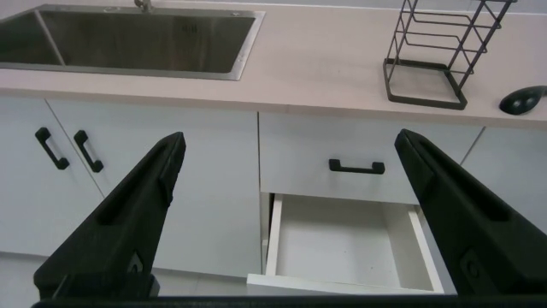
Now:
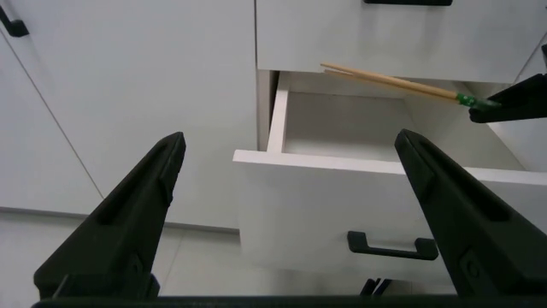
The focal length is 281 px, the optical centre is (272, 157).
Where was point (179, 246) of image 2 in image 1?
[196, 287]
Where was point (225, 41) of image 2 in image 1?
[238, 178]
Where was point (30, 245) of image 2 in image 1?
hidden
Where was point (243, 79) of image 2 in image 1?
[250, 197]
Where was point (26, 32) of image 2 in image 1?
[102, 167]
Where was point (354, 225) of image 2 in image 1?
out of view
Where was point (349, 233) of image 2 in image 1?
out of view
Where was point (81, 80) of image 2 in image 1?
hidden
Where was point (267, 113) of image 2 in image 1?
[266, 214]
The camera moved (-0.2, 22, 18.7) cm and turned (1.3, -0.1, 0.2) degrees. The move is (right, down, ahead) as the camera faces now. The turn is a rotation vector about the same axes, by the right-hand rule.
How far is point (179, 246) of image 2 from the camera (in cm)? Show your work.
Match in image 1: (196, 287)
Lens distortion: small
Corrected for the turn = (196, 287) rotated by (-1.3, 0.1, -0.2) degrees = (196, 295)
Disparity in y = 295 - 246 = 49 px
Pixels from centre = 295 - 157 = 138 px
Depth = (focal length · move down - pixels from centre · move ahead) / disparity = (281 · 22 - 138 · 18.7) / 49 = (6182 - 2580.6) / 49 = 3601.4 / 49 = 73.5 cm
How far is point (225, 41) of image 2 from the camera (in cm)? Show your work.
Match in image 1: (238, 178)
Lens distortion: small
Corrected for the turn = (238, 178) rotated by (-1.3, 0.1, -0.2) degrees = (239, 185)
Disparity in y = 185 - 41 = 144 px
Pixels from centre = 185 - 157 = 28 px
Depth = (focal length · move down - pixels from centre · move ahead) / disparity = (281 · 22 - 28 · 18.7) / 144 = (6182 - 523.6) / 144 = 5658.4 / 144 = 39.3 cm
